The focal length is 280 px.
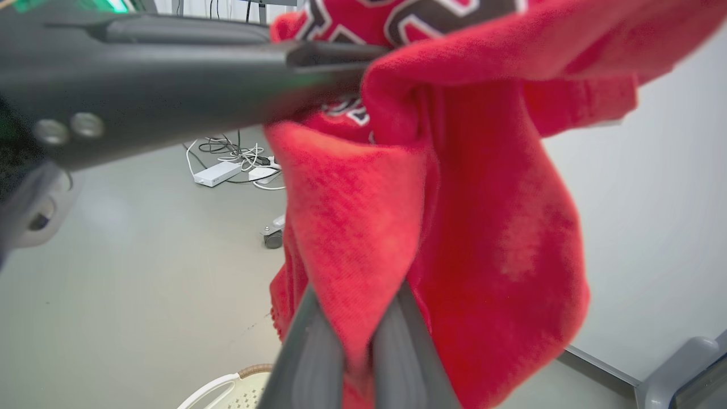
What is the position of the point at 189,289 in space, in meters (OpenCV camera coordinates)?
(-0.443, 0.221, 0.702)

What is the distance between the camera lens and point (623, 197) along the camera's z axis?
1.487ft

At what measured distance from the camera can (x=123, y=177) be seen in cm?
112.2

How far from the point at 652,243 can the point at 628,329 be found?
0.189 meters

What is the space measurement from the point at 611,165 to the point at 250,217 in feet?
3.235

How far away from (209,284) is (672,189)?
96.9 cm

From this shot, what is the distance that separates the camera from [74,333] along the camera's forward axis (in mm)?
567

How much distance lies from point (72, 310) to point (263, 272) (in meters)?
0.436

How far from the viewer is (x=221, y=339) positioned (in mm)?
598

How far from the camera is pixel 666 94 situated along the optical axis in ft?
1.243

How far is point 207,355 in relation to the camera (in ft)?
1.855

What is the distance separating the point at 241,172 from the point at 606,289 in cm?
130.1

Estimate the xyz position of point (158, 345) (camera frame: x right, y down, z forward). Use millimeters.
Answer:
(-432, 300, 568)

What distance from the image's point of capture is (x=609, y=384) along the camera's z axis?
609 mm

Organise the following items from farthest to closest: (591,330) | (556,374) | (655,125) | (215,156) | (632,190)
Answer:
(215,156) → (556,374) → (591,330) → (632,190) → (655,125)

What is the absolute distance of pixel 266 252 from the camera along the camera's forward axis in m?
0.847

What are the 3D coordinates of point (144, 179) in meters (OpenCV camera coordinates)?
(-0.903, -0.100, 1.125)

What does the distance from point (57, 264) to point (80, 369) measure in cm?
39.0

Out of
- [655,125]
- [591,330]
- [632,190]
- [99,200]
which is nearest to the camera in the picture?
[655,125]

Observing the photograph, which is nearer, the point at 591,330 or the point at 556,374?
the point at 591,330

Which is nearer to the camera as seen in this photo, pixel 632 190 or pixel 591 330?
pixel 632 190

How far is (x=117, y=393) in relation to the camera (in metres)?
0.482

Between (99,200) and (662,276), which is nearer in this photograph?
(662,276)
